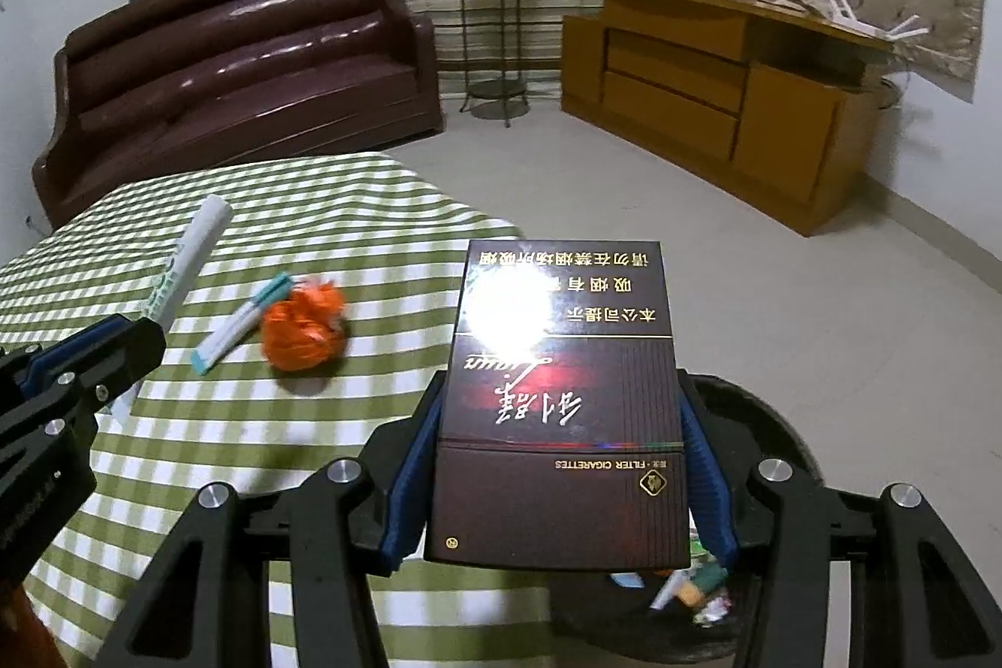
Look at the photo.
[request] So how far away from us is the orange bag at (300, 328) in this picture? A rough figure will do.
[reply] about 20 cm
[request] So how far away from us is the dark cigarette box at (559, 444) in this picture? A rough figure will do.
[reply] about 9 cm
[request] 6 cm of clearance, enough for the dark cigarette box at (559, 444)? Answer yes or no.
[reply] yes
